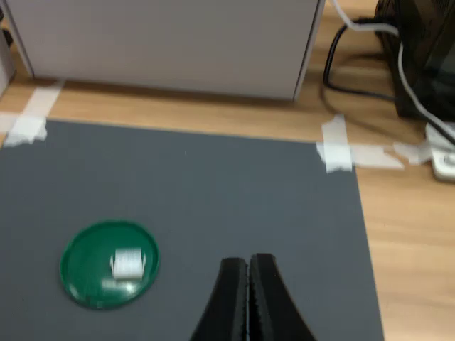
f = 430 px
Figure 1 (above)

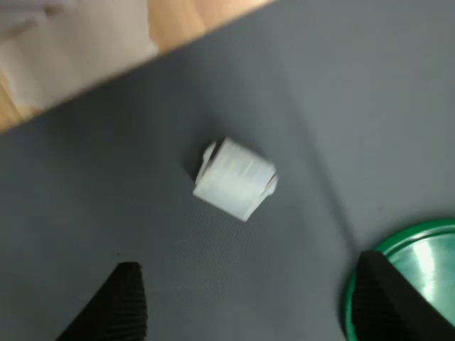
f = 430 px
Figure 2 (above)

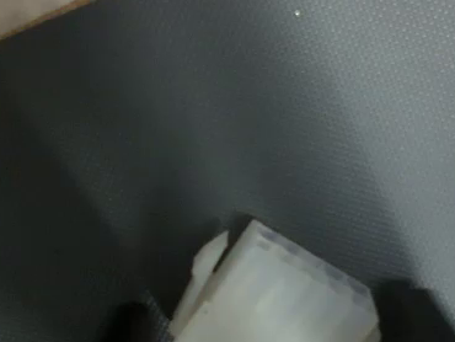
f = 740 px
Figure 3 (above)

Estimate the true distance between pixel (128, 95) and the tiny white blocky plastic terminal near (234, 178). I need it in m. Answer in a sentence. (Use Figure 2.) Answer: The actual distance between pixel (128, 95) and the tiny white blocky plastic terminal near (234, 178) is close to 0.053 metres.
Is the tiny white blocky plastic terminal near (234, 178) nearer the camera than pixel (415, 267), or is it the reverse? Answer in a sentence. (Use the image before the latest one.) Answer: When the tiny white blocky plastic terminal near (234, 178) and pixel (415, 267) are compared by distance to the camera, the closer is the tiny white blocky plastic terminal near (234, 178).
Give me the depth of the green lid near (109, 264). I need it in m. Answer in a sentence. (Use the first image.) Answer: As far as I can tell, the green lid near (109, 264) is 0.396 metres from the camera.
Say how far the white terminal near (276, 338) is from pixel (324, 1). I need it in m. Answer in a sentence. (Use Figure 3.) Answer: Pixel (324, 1) lies at a distance from the white terminal near (276, 338) of about 0.049 metres.
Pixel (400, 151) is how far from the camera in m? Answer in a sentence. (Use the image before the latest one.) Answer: The distance from the camera to pixel (400, 151) is 0.177 metres.
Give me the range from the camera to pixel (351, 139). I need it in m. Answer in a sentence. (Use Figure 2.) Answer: The range from the camera to pixel (351, 139) is 0.176 metres.
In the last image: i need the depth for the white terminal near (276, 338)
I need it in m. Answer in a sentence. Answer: The picture puts the white terminal near (276, 338) at a depth of 0.110 metres.
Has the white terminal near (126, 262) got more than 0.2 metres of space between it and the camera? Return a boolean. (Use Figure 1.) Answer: True
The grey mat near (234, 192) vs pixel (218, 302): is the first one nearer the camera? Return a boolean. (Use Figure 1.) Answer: False
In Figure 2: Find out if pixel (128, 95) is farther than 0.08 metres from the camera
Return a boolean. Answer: True
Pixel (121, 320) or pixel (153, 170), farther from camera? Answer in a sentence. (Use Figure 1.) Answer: From the camera's viewpoint, the farther of pixel (121, 320) and pixel (153, 170) is pixel (153, 170).
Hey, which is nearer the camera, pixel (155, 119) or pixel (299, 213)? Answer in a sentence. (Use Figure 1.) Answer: Between pixel (155, 119) and pixel (299, 213), the lens is nearest to pixel (299, 213).
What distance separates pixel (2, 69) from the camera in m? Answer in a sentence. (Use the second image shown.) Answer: Pixel (2, 69) lies at roughly 0.168 metres from the camera.
